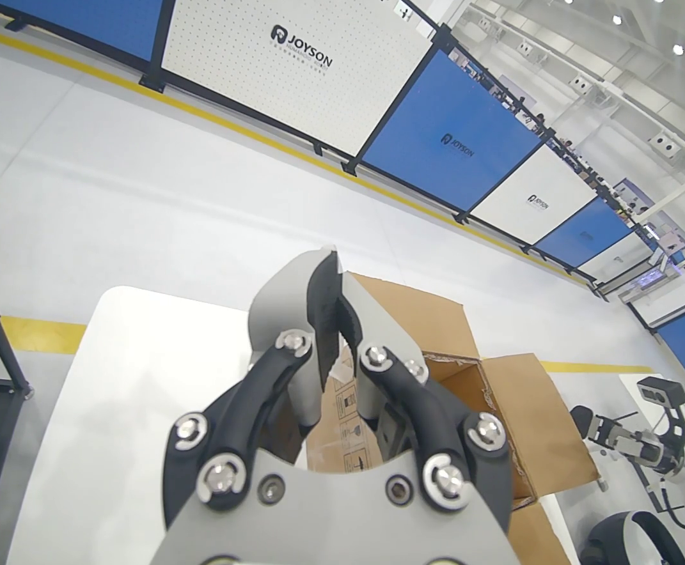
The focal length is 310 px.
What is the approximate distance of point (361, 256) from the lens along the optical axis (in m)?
1.914

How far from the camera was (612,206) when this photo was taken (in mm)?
3210

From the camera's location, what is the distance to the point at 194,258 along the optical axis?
1.278 m

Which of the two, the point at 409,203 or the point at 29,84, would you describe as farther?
the point at 409,203

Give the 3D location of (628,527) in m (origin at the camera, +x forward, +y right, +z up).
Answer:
(1.333, 1.363, -1.172)

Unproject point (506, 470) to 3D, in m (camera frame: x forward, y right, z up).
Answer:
(0.066, 0.036, -0.041)

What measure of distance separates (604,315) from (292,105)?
4.411 m

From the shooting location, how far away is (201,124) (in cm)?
185.1

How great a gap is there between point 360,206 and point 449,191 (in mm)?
1079

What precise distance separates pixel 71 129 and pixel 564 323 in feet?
13.069

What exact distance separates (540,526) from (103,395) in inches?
24.25

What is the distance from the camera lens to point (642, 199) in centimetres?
403.0

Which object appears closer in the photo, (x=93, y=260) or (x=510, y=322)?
(x=93, y=260)

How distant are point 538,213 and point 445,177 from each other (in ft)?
4.142

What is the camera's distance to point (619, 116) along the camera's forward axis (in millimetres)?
4243

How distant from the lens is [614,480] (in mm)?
1949

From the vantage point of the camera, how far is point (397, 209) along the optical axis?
255.5 cm

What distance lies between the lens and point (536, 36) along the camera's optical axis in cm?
463.4

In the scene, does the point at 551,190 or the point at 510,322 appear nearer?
the point at 510,322

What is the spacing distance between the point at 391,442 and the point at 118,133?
6.471ft

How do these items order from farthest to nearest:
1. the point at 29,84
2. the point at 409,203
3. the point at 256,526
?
the point at 409,203 → the point at 29,84 → the point at 256,526

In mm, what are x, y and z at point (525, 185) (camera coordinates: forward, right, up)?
(2903, 1751, 935)

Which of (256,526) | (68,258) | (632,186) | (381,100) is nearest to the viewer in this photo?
(256,526)
